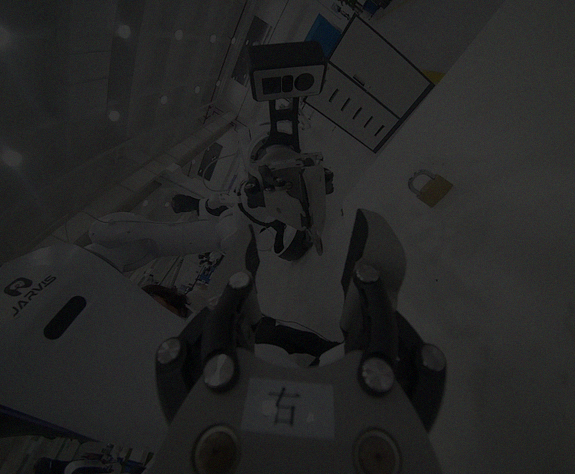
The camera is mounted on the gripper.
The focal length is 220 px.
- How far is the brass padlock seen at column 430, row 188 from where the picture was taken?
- about 12.4 inches
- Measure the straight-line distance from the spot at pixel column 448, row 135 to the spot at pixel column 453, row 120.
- about 1.4 inches
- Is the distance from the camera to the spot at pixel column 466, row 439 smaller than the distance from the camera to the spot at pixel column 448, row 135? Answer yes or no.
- yes
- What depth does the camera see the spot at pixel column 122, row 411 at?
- about 11.8 inches
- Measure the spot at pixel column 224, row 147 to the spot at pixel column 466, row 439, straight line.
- about 237.3 inches
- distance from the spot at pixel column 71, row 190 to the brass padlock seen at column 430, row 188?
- about 187.0 inches
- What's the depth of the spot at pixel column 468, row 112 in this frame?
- about 13.5 inches
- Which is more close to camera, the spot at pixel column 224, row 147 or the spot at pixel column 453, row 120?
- the spot at pixel column 453, row 120
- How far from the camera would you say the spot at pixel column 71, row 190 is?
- about 125.7 inches
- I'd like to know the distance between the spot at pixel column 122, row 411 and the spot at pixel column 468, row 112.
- about 29.0 inches
